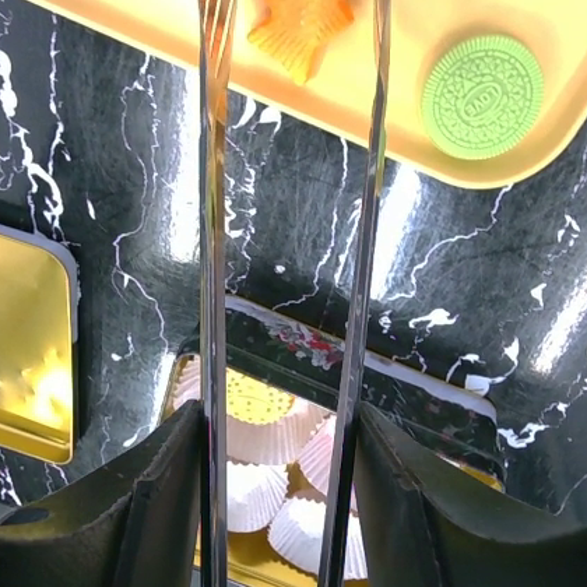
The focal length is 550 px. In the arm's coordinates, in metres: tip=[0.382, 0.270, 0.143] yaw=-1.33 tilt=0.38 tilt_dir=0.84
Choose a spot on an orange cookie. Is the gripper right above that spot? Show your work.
Orange cookie: pixel (308, 34)
Going straight down, the gripper lands at: (342, 233)
Offset right in the image ≈ -0.014 m
Offset up in the image ≈ 0.084 m
Image right, in the arm's axes = (cos(yaw), sin(yaw)) = (cos(-1.33), sin(-1.33)) = (0.238, -0.971)
Image up, in the arm's axes = (-sin(yaw), cos(yaw)) = (0.971, 0.238)
Move = offset right · image right + offset up · image up = -0.014 · (0.238, -0.971) + 0.084 · (0.971, 0.238) = (0.078, 0.034) m
Goal = tip + move = (0.382, 0.270) + (0.078, 0.034) = (0.460, 0.304) m
Length of the move = √(0.078² + 0.034²) = 0.085 m
Lined up (within 0.02 m)? 0.085 ≥ 0.02, so no
